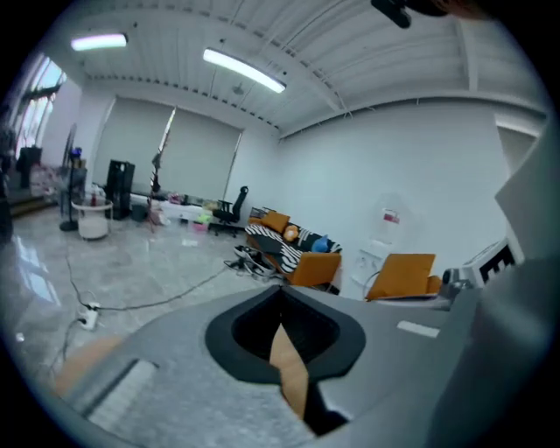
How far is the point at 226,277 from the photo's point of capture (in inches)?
54.82

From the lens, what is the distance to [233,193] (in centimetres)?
316.0

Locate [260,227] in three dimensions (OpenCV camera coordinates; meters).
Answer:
(-0.350, 0.038, 2.474)

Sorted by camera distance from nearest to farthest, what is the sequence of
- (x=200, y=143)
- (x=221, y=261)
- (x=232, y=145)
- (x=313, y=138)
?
(x=221, y=261) < (x=313, y=138) < (x=200, y=143) < (x=232, y=145)

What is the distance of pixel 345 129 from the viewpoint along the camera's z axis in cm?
168.8

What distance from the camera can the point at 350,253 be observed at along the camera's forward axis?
1.479 meters

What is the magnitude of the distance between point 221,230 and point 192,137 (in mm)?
2314

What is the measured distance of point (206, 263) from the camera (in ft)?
5.047

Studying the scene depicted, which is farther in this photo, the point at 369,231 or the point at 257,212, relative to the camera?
the point at 257,212

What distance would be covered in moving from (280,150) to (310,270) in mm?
3117

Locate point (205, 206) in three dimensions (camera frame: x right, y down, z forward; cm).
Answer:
(-172.6, -42.6, 285.4)

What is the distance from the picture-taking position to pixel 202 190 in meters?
2.903

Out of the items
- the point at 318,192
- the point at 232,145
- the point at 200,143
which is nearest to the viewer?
the point at 318,192

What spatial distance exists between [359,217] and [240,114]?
3.505 metres

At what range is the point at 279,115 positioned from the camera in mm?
2526

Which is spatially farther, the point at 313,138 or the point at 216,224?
the point at 216,224

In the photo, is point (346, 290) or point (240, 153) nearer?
point (346, 290)

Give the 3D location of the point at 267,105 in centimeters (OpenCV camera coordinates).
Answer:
(-24.9, -259.2, 227.6)

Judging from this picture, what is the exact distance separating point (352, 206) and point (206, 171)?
10.264 ft

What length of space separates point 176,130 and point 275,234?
323.0cm

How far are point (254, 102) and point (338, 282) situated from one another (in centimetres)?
373.9

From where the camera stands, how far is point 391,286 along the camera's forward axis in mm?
650

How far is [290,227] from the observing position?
2.303 metres
